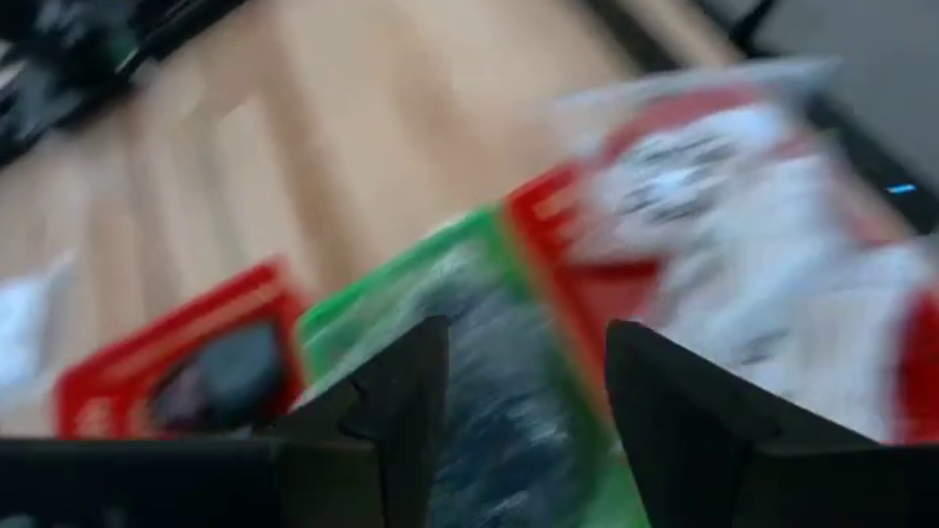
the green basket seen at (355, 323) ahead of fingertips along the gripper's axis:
0.117 m
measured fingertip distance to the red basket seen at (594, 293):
0.111 m
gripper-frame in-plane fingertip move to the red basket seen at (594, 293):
0.038 m right and 0.037 m down
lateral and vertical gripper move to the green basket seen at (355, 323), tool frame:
0.070 m left and 0.062 m down
